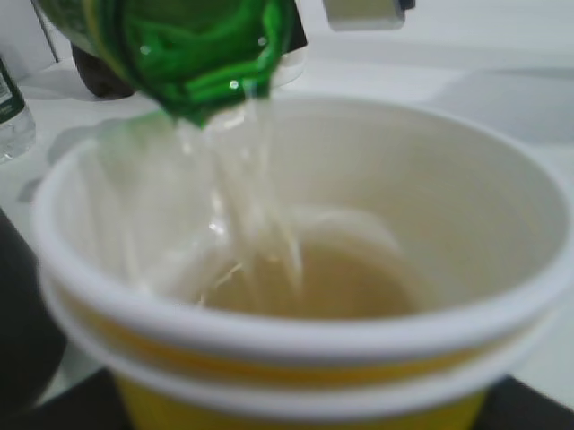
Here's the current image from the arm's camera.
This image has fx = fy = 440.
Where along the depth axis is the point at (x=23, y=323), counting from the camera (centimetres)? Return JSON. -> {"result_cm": 14.4}
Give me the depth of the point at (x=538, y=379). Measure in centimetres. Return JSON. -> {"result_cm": 14.5}
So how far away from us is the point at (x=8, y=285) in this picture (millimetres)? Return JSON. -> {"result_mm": 139}
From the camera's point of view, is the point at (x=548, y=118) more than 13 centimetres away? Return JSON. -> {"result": true}
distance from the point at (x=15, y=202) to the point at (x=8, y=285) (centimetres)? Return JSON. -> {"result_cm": 13.0}
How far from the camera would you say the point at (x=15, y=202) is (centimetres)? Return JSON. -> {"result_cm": 24.8}
